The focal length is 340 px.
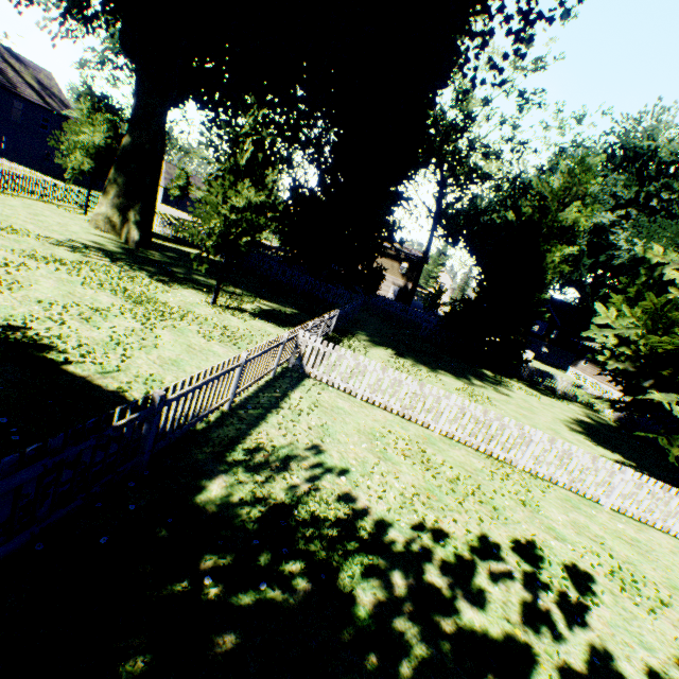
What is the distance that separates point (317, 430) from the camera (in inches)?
305

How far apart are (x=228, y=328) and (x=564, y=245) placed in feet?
79.7

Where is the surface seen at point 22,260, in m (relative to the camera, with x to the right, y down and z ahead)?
(-10.25, -2.56, 10.98)

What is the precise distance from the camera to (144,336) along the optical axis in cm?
901

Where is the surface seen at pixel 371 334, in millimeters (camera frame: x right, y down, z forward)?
(1987, -293, 20844)

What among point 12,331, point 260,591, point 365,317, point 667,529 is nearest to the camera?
point 260,591

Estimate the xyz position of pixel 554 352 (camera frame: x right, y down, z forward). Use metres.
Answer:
(37.36, 2.31, 59.03)

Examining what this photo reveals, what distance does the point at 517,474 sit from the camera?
9.43 metres

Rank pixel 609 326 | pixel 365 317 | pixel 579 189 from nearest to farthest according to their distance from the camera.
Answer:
pixel 579 189
pixel 365 317
pixel 609 326

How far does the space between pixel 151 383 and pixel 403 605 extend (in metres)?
6.00

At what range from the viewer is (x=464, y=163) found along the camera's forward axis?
33156mm

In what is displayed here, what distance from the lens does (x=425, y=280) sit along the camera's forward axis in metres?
76.1

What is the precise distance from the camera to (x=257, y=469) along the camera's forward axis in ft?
18.8

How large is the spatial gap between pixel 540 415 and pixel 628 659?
13665 millimetres

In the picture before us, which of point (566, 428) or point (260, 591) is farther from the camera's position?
point (566, 428)

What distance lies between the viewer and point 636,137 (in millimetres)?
36719

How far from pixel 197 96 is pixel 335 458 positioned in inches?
1247

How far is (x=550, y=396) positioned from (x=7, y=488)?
2696 centimetres

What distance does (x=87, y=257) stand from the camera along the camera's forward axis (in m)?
14.6

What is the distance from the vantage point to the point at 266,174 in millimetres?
12539

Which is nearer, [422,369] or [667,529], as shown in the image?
[667,529]

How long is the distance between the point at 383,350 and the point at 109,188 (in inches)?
720

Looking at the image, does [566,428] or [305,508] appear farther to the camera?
[566,428]
